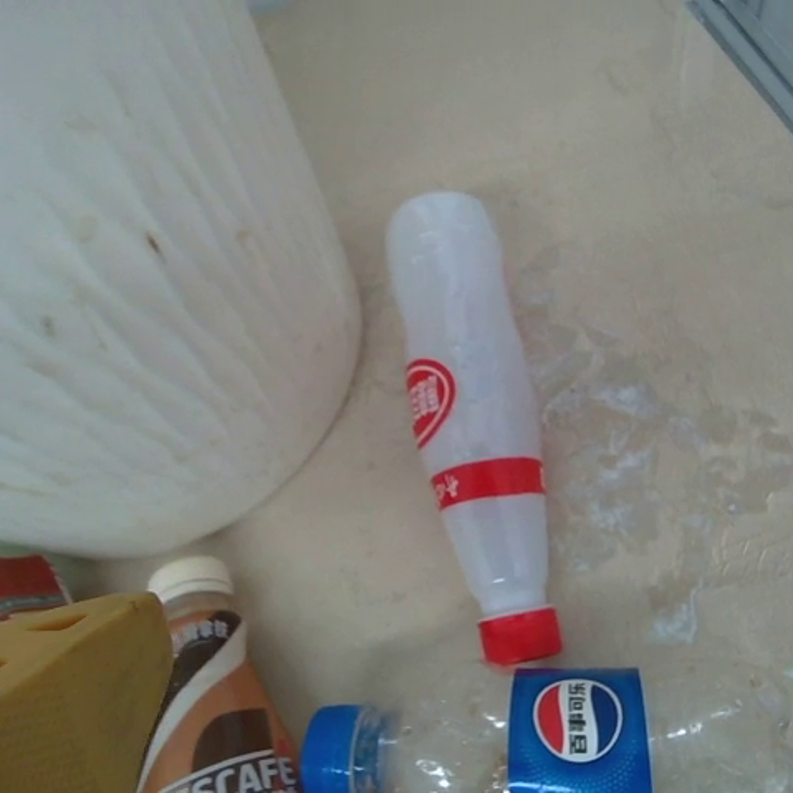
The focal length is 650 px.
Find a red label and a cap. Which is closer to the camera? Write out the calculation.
Red label: pixel (429, 379), depth ≈ 26.7 cm
Cap: pixel (523, 636), depth ≈ 23.8 cm
Depths: 23.8 < 26.7
Closer: cap
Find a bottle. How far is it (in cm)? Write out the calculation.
Pixel: (477, 427)
Opposite edges: (415, 438), (536, 418)
Span in pixels = √((536 - 415)² + (438 - 418)²) = 123 px
Physical span ≈ 5.0 cm
Depth = focal length × physical span / span in pixels = 650 × 5.0 / 123 = 26.4 cm
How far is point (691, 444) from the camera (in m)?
0.291
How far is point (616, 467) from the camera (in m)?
0.291
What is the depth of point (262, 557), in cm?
29.5
